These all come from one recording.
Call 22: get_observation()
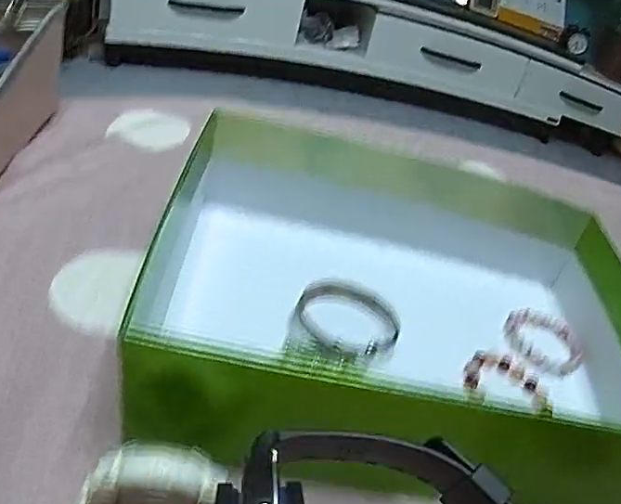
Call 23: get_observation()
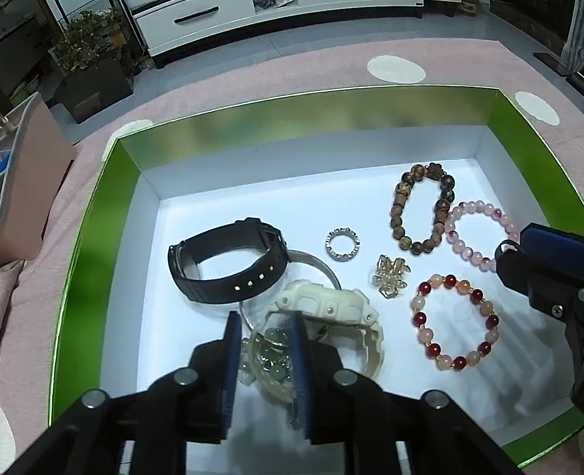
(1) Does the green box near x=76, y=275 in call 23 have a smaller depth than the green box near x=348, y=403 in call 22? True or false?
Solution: true
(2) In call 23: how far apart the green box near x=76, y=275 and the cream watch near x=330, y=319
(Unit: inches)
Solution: about 5.1 inches
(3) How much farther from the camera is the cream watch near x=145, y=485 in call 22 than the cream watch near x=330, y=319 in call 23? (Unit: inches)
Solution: 1.8 inches
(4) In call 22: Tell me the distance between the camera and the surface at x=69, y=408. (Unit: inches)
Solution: about 9.4 inches
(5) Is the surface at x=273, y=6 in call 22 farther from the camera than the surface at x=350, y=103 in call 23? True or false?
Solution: true
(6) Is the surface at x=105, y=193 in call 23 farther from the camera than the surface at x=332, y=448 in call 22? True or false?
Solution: true
